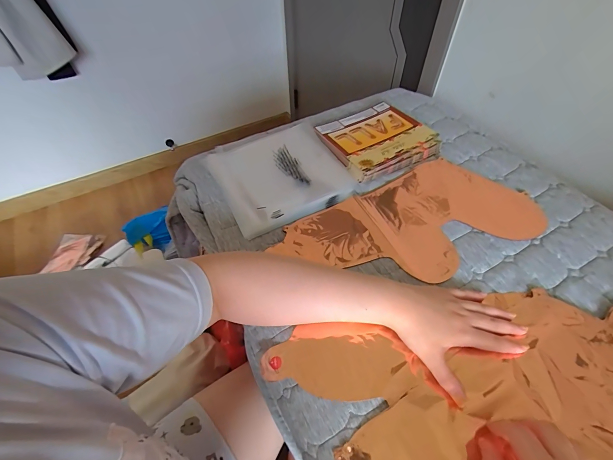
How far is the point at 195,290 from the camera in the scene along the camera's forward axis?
0.339 metres

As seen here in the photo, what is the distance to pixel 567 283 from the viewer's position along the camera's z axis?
0.419m

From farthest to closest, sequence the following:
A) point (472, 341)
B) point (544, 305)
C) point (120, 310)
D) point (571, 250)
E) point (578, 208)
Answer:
point (578, 208) → point (571, 250) → point (544, 305) → point (472, 341) → point (120, 310)

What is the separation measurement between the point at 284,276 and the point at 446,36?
87.5 centimetres

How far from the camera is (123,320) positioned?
268mm

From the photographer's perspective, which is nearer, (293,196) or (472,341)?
(472,341)

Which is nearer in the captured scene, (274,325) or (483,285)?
(274,325)

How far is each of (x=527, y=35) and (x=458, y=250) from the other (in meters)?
0.738

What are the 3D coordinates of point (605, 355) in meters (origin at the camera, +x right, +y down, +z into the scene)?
(0.361, 0.152, 0.353)

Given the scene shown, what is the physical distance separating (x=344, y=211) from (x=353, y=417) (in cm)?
30.3

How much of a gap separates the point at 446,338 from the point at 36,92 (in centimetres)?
148.5

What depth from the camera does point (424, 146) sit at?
0.602 meters

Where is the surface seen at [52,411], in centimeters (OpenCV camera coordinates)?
(-17.5, 12.5, 20.5)

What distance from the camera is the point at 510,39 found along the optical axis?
830 mm

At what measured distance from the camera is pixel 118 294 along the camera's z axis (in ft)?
0.897

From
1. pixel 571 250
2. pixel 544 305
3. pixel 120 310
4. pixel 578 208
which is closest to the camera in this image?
pixel 120 310

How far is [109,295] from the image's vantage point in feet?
0.877

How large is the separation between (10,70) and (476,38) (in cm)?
140.0

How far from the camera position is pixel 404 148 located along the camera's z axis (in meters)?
0.595

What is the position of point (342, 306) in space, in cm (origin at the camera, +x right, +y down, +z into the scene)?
(4.3, 9.3, 36.0)

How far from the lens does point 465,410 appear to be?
0.329 m

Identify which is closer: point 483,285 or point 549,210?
point 483,285

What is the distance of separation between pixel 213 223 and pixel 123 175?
4.077 feet
